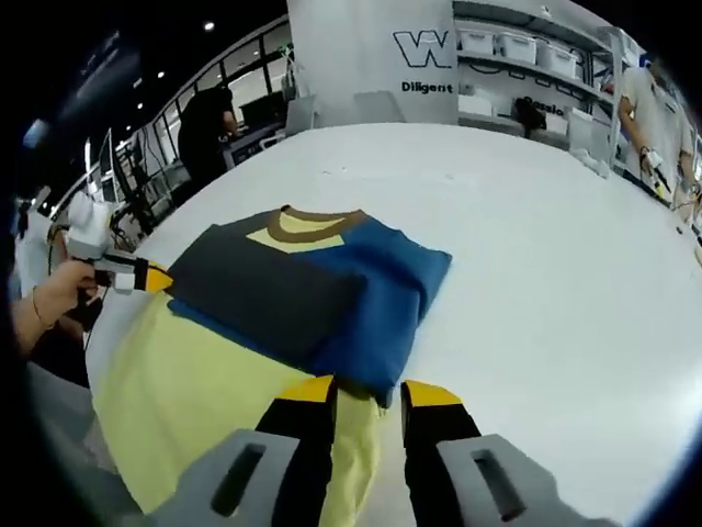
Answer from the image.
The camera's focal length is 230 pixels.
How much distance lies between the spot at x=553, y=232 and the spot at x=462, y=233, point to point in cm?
13.6
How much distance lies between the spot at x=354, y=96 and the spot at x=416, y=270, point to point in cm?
185.7
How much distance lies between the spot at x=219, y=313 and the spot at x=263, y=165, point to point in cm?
55.0
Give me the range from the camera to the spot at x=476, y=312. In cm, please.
16.3
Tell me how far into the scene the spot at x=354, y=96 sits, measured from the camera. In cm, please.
140.6
